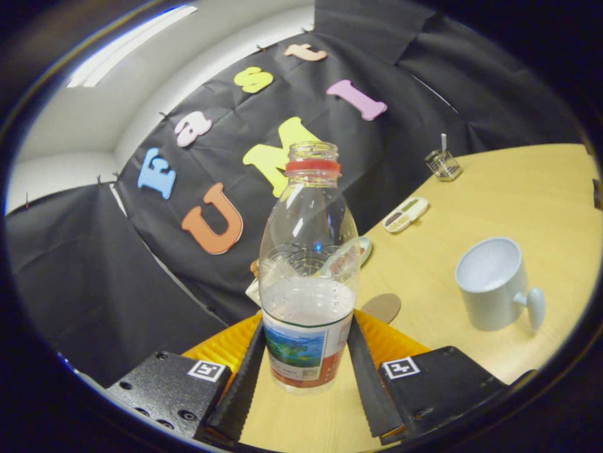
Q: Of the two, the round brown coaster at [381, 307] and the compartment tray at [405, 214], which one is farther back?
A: the compartment tray
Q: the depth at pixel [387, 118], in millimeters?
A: approximately 767mm
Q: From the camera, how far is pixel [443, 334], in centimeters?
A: approximately 18cm
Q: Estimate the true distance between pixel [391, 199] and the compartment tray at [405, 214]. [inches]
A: approximately 9in
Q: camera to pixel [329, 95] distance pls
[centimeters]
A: approximately 78cm
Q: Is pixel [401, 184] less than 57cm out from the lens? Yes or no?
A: no
